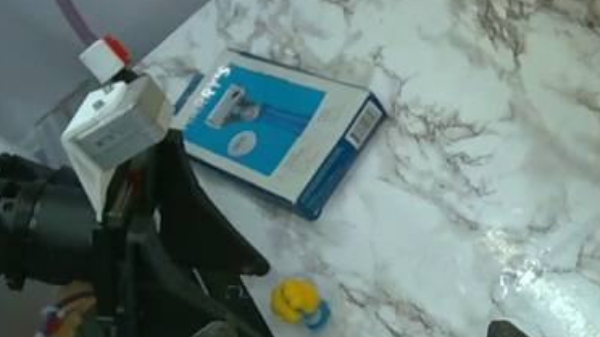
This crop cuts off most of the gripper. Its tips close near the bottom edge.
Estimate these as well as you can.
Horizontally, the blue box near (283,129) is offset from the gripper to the left.
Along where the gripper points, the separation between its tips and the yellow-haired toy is 17.3 cm.
